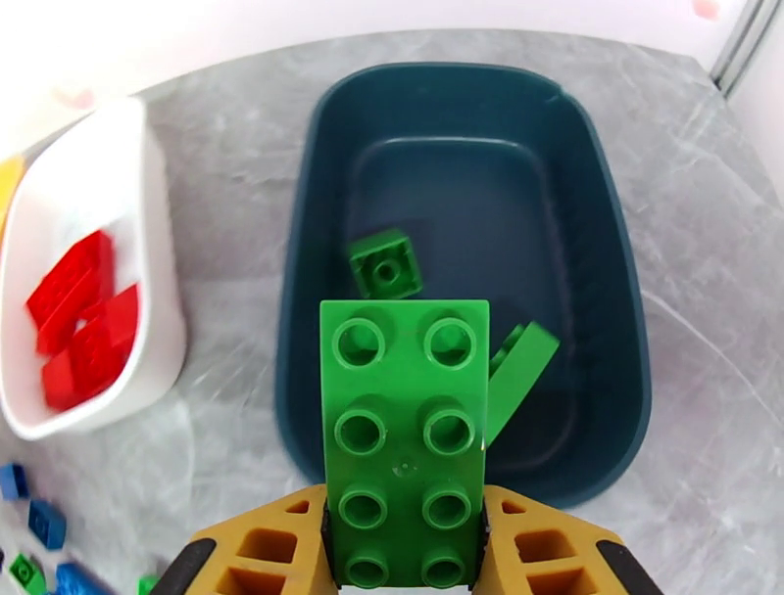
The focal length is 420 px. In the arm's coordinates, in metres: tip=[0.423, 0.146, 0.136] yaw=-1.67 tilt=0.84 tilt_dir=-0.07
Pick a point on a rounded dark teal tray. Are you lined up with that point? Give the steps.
Rounded dark teal tray: at (480, 160)
Going straight down, the gripper lands at: (411, 504)
Error right in the image ≈ 0.048 m
Error up in the image ≈ 0.198 m
Image right, in the arm's axes = (cos(yaw), sin(yaw)) = (cos(-1.67), sin(-1.67)) = (-0.099, -0.995)
Image up, in the arm's axes = (-sin(yaw), cos(yaw)) = (0.995, -0.099)
Move = error right × image right + error up × image up = 0.048 × (-0.099, -0.995) + 0.198 × (0.995, -0.099) = (0.192, -0.067) m
Target = tip + move = (0.423, 0.146) + (0.192, -0.067) = (0.615, 0.079) m
Distance to move = √(0.192² + (-0.067)²) = 0.203 m
Lined up (within 0.02 m)? 0.203 ≥ 0.02, so no
